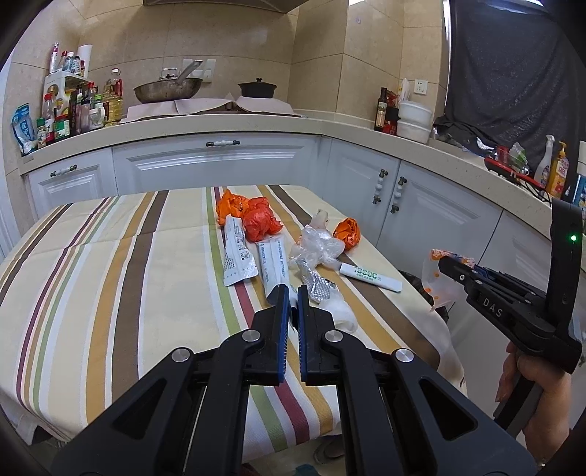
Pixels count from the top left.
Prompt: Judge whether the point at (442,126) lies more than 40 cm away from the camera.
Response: yes

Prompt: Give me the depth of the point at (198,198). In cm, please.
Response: about 46.4 cm

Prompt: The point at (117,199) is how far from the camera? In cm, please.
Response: about 42.8 cm

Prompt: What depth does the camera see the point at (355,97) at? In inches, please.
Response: about 36.4 in

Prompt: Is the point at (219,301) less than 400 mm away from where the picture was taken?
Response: yes

